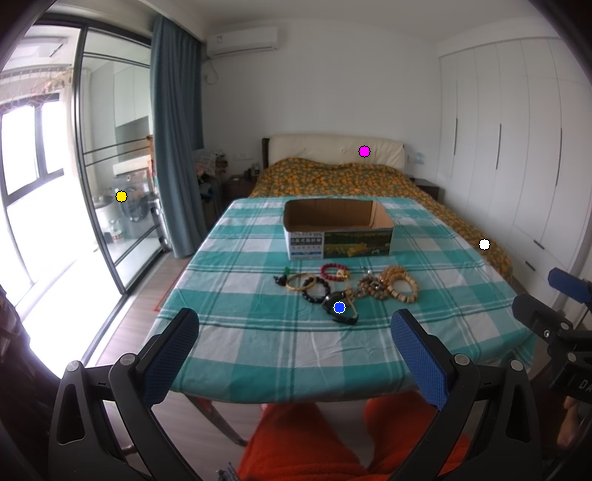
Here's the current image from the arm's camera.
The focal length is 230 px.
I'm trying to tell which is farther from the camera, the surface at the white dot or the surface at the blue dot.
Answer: The surface at the white dot.
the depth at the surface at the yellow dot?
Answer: ~6.8 feet.
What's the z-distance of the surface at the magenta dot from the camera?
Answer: ~8.0 feet.
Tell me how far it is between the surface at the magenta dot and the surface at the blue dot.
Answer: ~8.0 feet.
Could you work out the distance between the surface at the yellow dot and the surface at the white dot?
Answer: ~11.4 feet.
